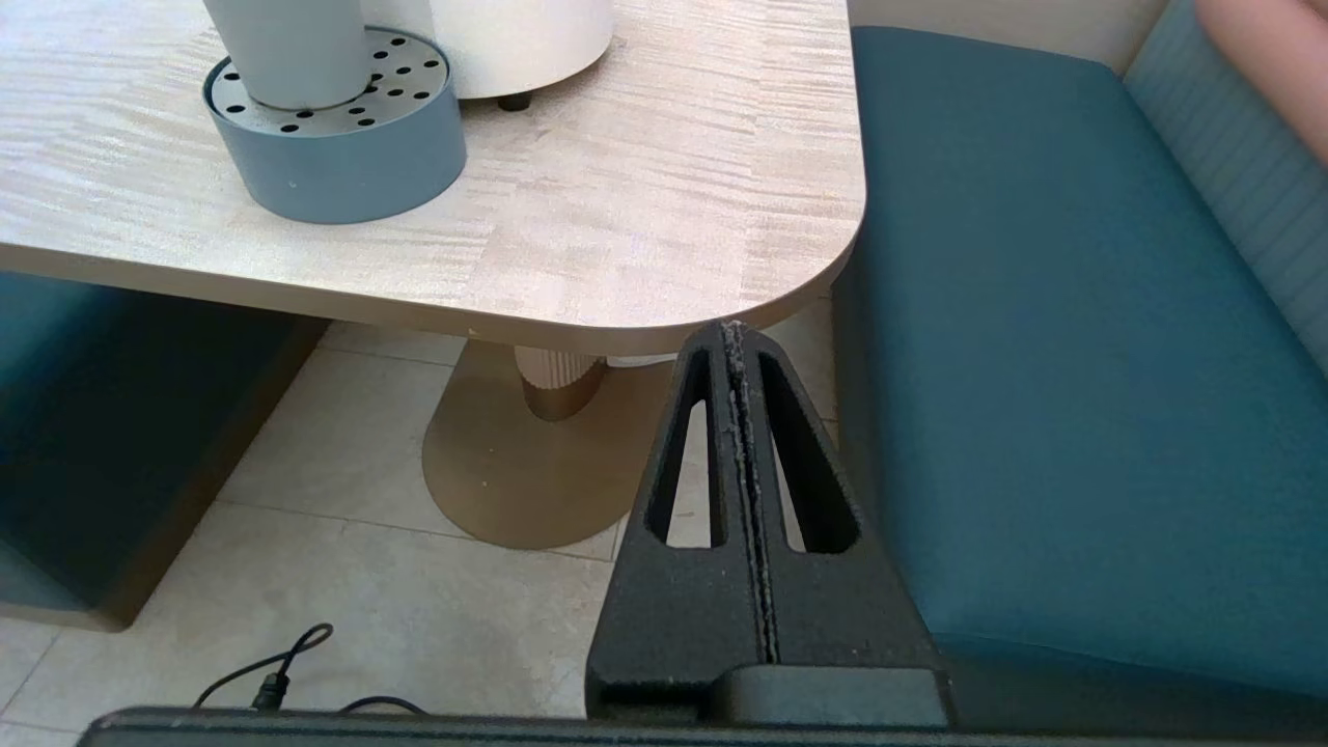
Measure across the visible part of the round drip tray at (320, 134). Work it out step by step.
True span ≈ 12.0 cm
Edge pixels: (231, 153), (457, 105)
Span in the image = √((457 - 231)² + (153 - 105)²) = 231 px
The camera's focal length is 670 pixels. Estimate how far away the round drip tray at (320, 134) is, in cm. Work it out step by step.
Distance from the camera = focal length · true span / span in the image = 670 · 12.0 / 231 = 34.8 cm
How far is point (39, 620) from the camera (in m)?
0.85
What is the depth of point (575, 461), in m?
0.99
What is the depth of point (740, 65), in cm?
54.5
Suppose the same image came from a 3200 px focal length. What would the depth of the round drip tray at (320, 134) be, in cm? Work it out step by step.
Distance from the camera = focal length · true span / span in the image = 3200 · 12.0 / 231 = 166.2 cm
